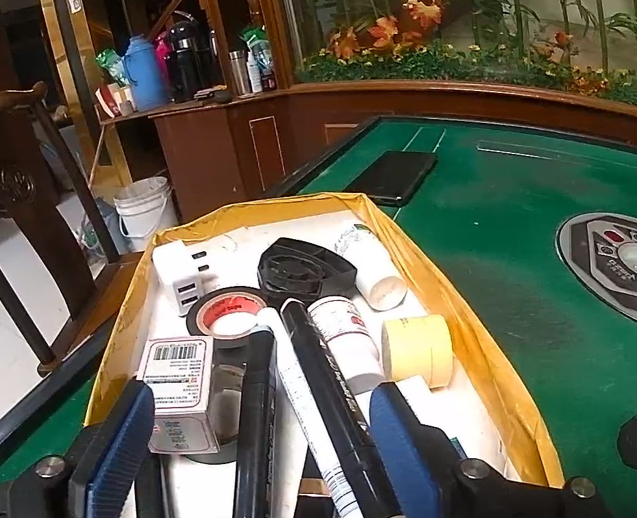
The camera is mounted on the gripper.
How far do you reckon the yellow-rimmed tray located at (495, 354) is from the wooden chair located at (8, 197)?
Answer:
80.5 centimetres
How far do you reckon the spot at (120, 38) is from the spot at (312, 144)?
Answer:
127.8 centimetres
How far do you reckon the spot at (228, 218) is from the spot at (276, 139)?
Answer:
129.3 centimetres
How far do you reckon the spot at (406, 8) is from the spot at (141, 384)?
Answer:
142.7 centimetres
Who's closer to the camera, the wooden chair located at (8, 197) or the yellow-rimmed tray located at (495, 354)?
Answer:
the yellow-rimmed tray
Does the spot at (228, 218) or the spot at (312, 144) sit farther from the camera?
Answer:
the spot at (312, 144)
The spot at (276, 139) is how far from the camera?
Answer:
153.5 centimetres
